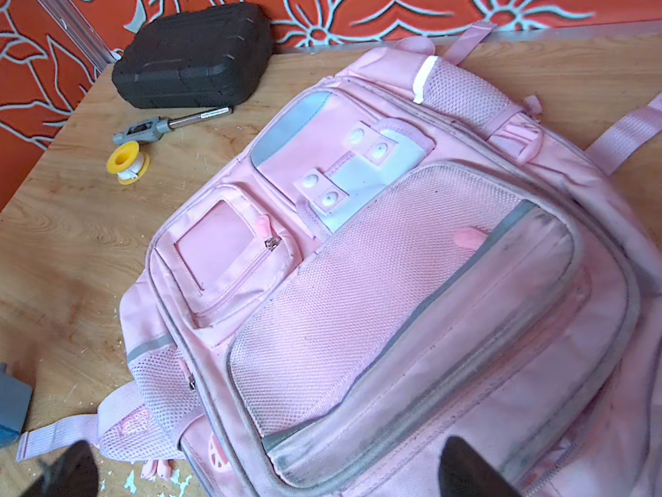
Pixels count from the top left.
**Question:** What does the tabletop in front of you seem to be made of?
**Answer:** It seems to be made of wood, or something with a wood-grain finish.

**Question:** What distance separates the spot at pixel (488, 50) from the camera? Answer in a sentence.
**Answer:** It's roughly 46.7 cm from the lens.

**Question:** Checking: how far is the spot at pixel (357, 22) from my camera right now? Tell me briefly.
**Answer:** Maybe 54.4 cm.

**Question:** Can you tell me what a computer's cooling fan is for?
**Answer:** It moves air through the computer to carry heat away from its parts.

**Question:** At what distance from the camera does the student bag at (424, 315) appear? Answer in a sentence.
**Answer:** The camera is 24.2 cm from the student bag at (424, 315).

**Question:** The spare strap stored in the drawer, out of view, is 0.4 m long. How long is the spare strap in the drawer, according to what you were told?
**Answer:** 0.4 m

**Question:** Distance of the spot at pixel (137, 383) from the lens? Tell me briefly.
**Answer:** About 34.3 cm.

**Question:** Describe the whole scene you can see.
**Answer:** A large pink backpack with grey trim lies on a wood-look surface. Beyond it are a black case, a tool with a metal shaft and a small yellow and white spool. Behind them is a red-orange backdrop with a pale floral pattern.

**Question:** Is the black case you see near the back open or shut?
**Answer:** The black case looks shut.

